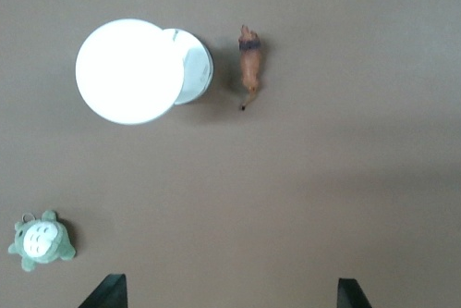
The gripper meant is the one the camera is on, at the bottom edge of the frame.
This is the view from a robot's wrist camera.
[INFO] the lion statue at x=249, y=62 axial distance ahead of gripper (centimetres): 39.8
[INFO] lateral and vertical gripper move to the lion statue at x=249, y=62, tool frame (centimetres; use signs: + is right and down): 0.2, -18.1
